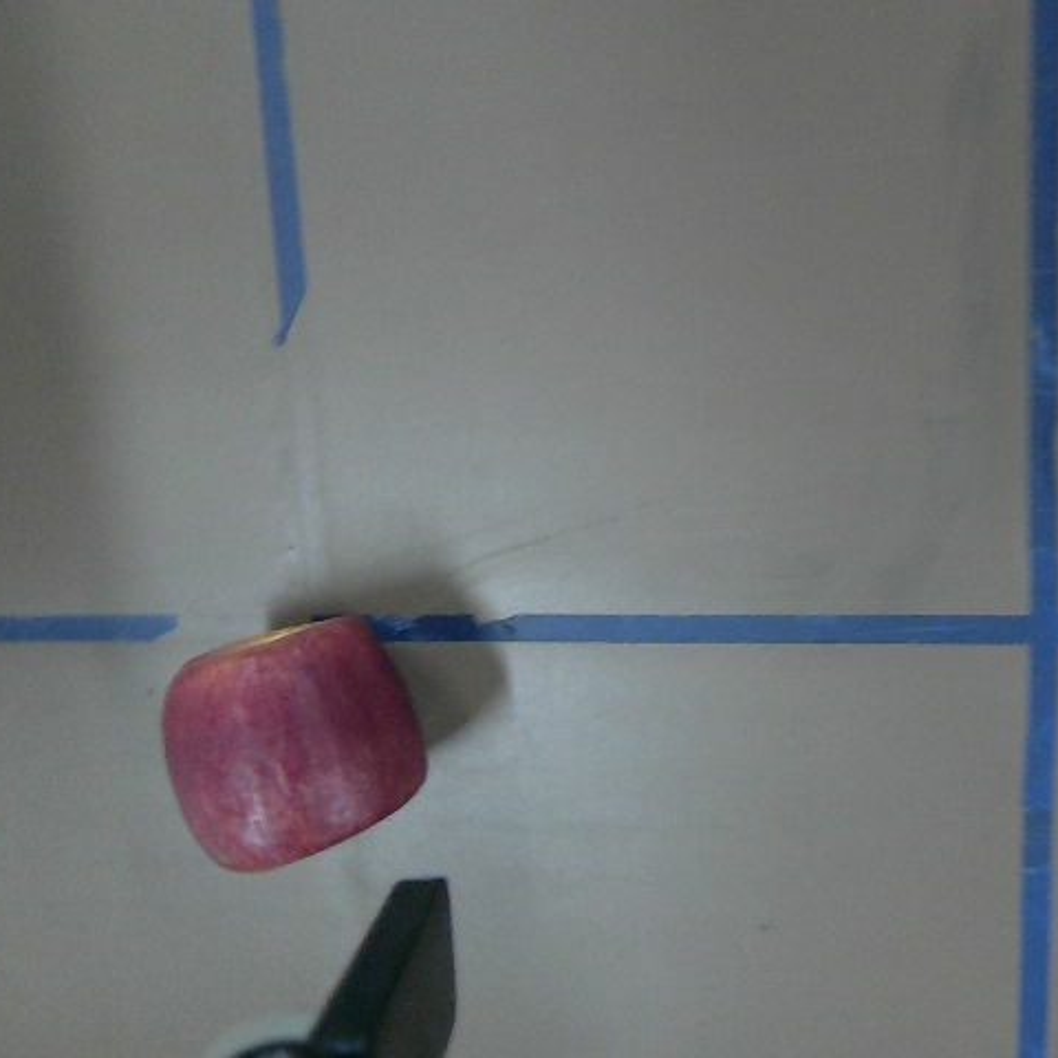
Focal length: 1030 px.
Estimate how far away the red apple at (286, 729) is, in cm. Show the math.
Actual size: about 6.6 cm
Opposite edges: (253, 640), (329, 844)
Apparent size = sqrt((329 - 253)^2 + (844 - 640)^2) = 218 px
Depth = focal length * actual size / apparent size = 1030 * 6.6 / 218 = 31.2 cm
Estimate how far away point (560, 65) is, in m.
0.32
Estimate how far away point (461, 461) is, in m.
0.34
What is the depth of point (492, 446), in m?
0.34
